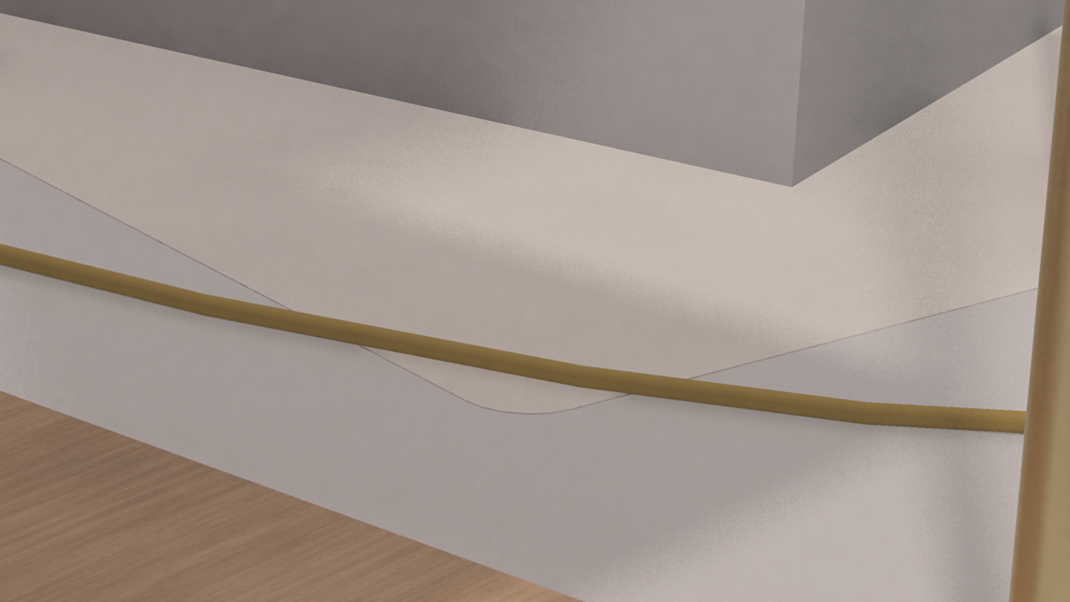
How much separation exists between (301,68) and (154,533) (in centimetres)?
26.2

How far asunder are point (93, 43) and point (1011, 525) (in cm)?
27.9

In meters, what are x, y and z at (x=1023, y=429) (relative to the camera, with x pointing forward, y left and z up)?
(0.682, -0.079, -0.021)

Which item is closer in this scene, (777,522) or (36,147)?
(777,522)

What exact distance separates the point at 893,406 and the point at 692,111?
0.131 m

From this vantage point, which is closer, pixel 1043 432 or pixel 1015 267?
pixel 1043 432

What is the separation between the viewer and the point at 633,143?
0.808 m

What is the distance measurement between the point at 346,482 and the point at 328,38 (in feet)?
0.658

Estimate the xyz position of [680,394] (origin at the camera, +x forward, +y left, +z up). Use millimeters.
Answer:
(688, -24, -15)

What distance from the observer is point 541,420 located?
67.9 cm

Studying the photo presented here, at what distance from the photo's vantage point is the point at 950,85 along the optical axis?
2.798ft

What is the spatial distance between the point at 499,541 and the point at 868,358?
10.3 centimetres

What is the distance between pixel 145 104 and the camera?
2.698 ft

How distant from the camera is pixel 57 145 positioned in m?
0.797

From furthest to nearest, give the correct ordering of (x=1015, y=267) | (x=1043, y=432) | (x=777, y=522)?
(x=1015, y=267), (x=777, y=522), (x=1043, y=432)

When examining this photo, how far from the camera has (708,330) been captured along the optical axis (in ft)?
2.363

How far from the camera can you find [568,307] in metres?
0.728

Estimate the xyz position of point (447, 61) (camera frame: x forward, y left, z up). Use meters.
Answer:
(0.823, 0.017, 0.047)

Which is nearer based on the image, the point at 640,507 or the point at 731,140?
the point at 640,507

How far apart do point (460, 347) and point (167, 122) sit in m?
0.134

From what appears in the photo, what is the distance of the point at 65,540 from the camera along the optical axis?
58.7 cm

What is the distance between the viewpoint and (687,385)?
68.8 centimetres

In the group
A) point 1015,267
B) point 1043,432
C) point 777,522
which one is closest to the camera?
point 1043,432
